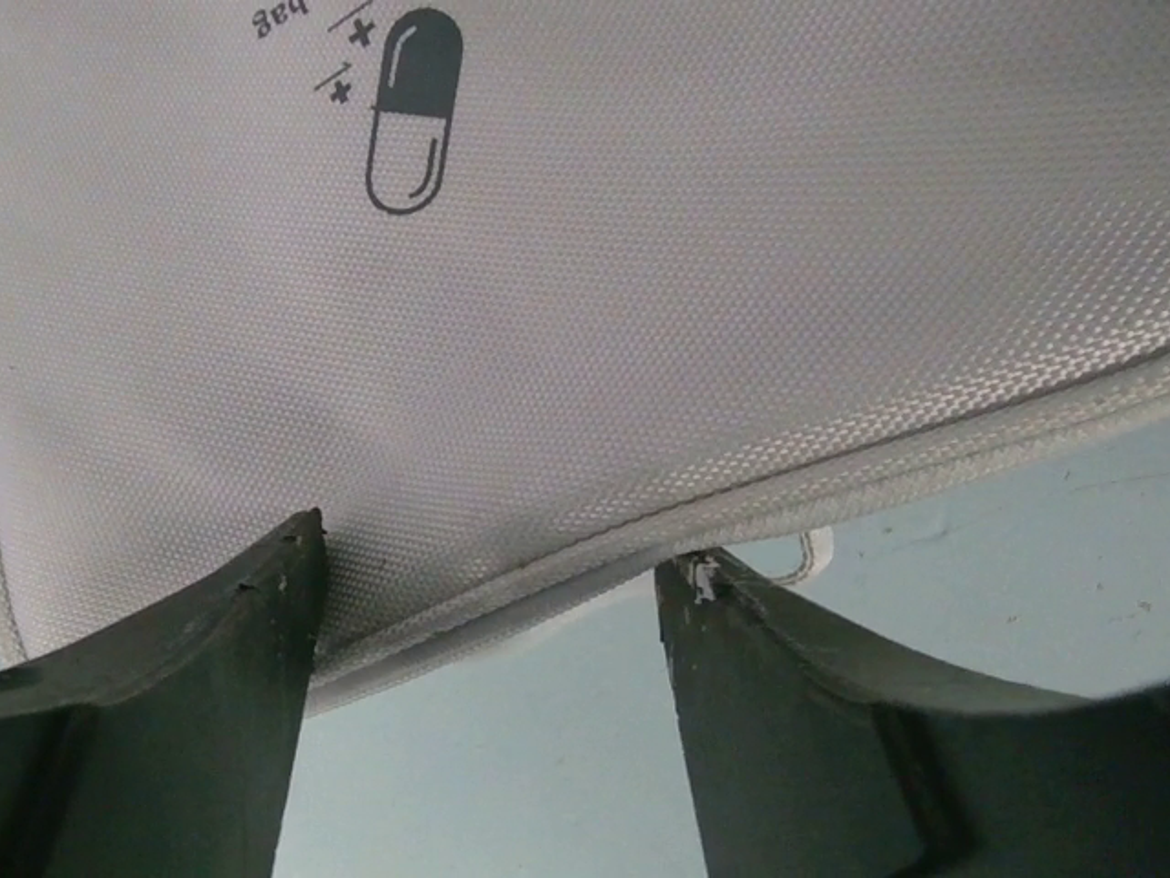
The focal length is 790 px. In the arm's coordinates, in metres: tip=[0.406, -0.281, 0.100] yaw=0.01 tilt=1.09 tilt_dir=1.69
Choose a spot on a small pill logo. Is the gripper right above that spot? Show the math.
Small pill logo: pixel (425, 44)
Going straight down, the gripper lands at: (494, 540)
Error right in the image ≈ -0.007 m
Error up in the image ≈ 0.089 m
Image right, in the arm's axes = (cos(yaw), sin(yaw)) = (cos(0.01), sin(0.01)) = (1.000, 0.010)
Image up, in the arm's axes = (-sin(yaw), cos(yaw)) = (-0.010, 1.000)
Move = error right × image right + error up × image up = -0.007 × (1.000, 0.010) + 0.089 × (-0.010, 1.000) = (-0.008, 0.089) m
Target = tip + move = (0.406, -0.281) + (-0.008, 0.089) = (0.398, -0.192) m
Length of the move = √((-0.008)² + 0.089²) = 0.089 m
Lined up (within 0.02 m)? 0.089 ≥ 0.02, so no
